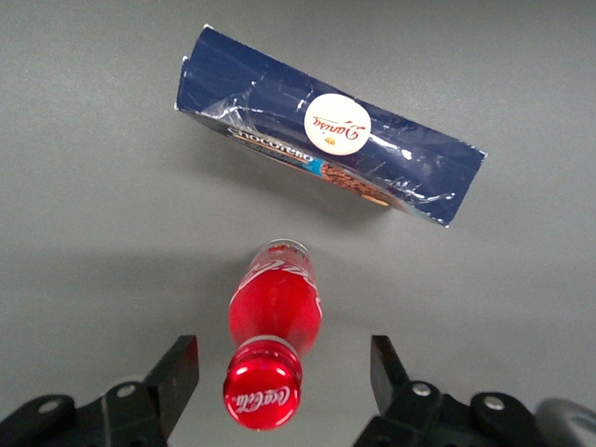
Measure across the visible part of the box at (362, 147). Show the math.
Physical span ≈ 15.2 cm
Edges: (183, 66), (464, 194)
Span in pixels = √((464 − 183)² + (194 − 66)²) = 309 px
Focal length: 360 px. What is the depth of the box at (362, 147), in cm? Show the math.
Distance = focal length × physical span / span in pixels = 360 × 15.2 / 309 = 17.7 cm
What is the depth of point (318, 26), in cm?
28.5
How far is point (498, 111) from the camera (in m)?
0.296
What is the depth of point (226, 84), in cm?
17.0
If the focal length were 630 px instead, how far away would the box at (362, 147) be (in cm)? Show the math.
Distance = focal length × physical span / span in pixels = 630 × 15.2 / 309 = 31.0 cm
